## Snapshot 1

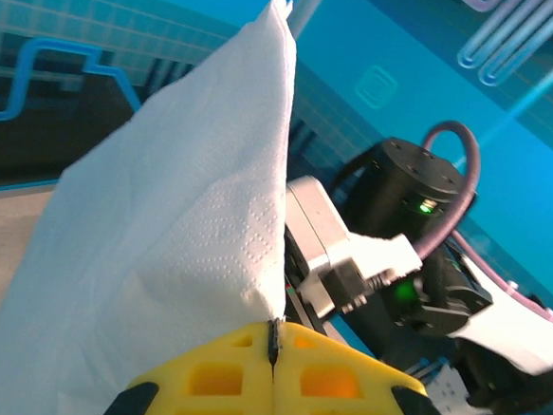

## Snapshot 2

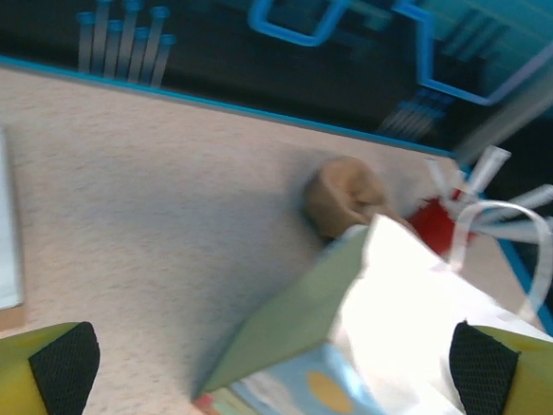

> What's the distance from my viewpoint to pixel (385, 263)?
From the viewpoint of this photo, pixel (385, 263) is 0.249 m away.
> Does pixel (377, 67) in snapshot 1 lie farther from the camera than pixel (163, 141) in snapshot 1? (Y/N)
Y
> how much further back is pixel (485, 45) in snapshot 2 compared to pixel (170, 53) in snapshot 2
How much farther pixel (485, 45) in snapshot 2 is than pixel (170, 53) in snapshot 2 from the camera: 0.117 m.
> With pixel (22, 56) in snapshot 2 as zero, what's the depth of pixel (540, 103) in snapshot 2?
The range offset of pixel (540, 103) in snapshot 2 beyond pixel (22, 56) in snapshot 2 is 0.287 m.
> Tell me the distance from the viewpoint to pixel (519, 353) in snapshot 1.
The distance between the lens and pixel (519, 353) in snapshot 1 is 0.366 m.
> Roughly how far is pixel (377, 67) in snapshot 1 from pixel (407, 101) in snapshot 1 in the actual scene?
The distance separating pixel (377, 67) in snapshot 1 and pixel (407, 101) in snapshot 1 is roughly 0.100 m.
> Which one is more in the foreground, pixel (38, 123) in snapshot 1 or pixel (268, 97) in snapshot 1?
Checking pixel (38, 123) in snapshot 1 against pixel (268, 97) in snapshot 1, the one with less depth is pixel (268, 97) in snapshot 1.
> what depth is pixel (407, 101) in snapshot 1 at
Looking through the camera, pixel (407, 101) in snapshot 1 is about 0.802 m away.
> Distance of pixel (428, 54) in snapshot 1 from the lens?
Relative to the camera, pixel (428, 54) in snapshot 1 sits at a depth of 0.761 m.
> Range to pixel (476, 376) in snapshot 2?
The distance from the camera to pixel (476, 376) in snapshot 2 is 0.083 m.
